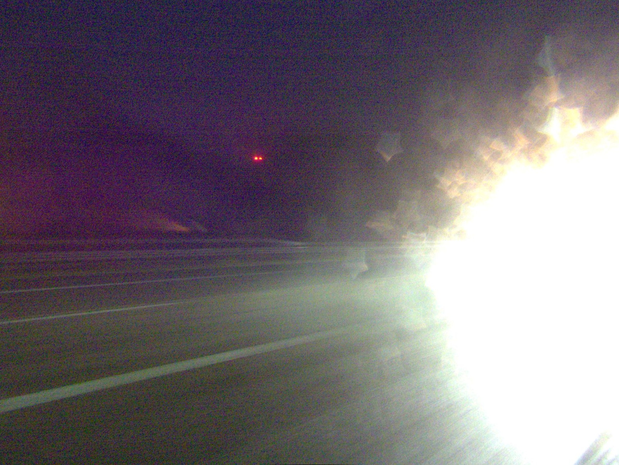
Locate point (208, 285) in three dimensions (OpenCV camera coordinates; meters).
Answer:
(-2.71, 1.37, 10.35)

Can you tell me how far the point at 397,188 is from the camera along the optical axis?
3374cm

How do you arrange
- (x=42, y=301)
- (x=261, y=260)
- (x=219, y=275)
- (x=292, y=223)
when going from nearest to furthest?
(x=42, y=301) < (x=219, y=275) < (x=261, y=260) < (x=292, y=223)

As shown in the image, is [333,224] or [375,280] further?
[333,224]

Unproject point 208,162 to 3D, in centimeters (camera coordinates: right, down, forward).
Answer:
(-678, -451, 2578)

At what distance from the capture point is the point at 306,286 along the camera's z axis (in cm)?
1047

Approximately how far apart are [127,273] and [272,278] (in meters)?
5.16

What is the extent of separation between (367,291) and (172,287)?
16.5 feet

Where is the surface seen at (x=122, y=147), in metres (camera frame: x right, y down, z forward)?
(-10.06, -4.41, 20.68)

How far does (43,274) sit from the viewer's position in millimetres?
12314

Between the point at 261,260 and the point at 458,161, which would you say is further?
the point at 458,161

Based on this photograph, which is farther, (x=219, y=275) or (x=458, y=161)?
(x=458, y=161)

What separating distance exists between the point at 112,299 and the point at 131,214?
43.2ft

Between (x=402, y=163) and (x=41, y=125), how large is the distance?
25683 mm

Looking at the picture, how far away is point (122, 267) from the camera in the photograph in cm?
1406

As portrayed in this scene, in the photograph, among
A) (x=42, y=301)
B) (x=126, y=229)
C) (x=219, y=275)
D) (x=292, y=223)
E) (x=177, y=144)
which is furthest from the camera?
(x=292, y=223)

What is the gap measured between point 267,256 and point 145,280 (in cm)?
916

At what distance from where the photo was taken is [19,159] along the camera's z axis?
17.9m

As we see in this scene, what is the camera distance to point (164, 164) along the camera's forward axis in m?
21.1

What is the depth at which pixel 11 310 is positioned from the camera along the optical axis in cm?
705

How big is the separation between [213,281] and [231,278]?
0.92m

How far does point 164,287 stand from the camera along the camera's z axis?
32.6ft

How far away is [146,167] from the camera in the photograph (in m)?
20.5
